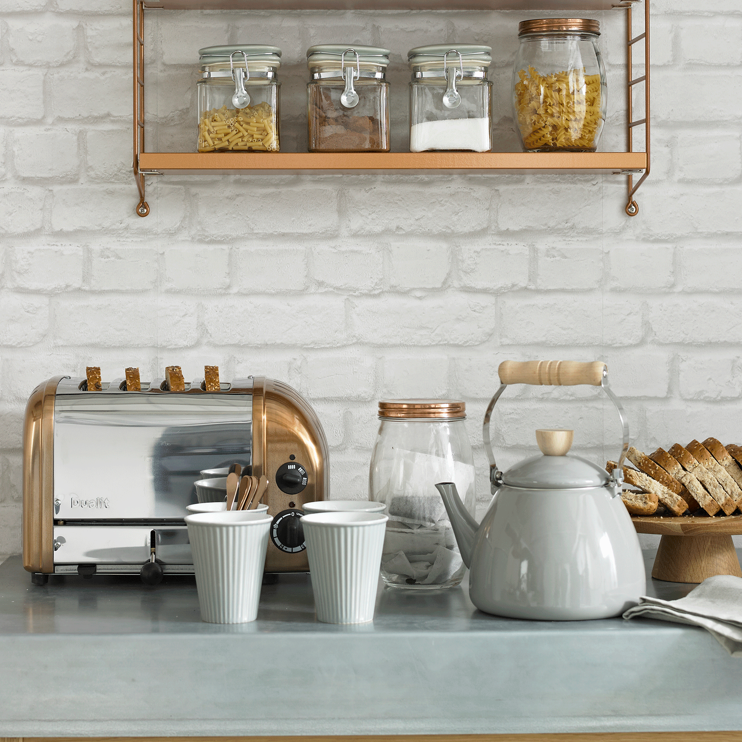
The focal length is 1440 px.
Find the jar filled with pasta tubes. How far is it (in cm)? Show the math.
Pixel: (560, 84)
Endpoints: (558, 18), (560, 148)
Size in pixels = √((560 − 558)² + (148 − 18)²) = 130 px
Physical size ≈ 15.7 cm
Depth = focal length × physical size / size in pixels = 1440 × 15.7 / 130 = 173.9 cm
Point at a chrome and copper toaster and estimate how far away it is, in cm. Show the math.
Pixel: (157, 465)
Endpoints: (24, 488), (325, 443)
Size in pixels = √((325 − 24)² + (488 − 443)²) = 304 px
Physical size ≈ 33.3 cm
Depth = focal length × physical size / size in pixels = 1440 × 33.3 / 304 = 157.7 cm
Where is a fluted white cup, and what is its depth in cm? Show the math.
Pixel: (344, 563)
Endpoints: (344, 511), (345, 622)
Size in pixels = √((345 − 344)² + (622 − 511)²) = 111 px
Physical size ≈ 11.0 cm
Depth = focal length × physical size / size in pixels = 1440 × 11.0 / 111 = 142.7 cm
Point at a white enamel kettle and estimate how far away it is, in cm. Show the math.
Pixel: (550, 521)
Endpoints: (548, 360), (553, 618)
Size in pixels = √((553 − 548)² + (618 − 360)²) = 258 px
Physical size ≈ 25.7 cm
Depth = focal length × physical size / size in pixels = 1440 × 25.7 / 258 = 143.4 cm
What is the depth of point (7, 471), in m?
1.844
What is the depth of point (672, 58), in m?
1.866
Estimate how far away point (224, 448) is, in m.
1.591
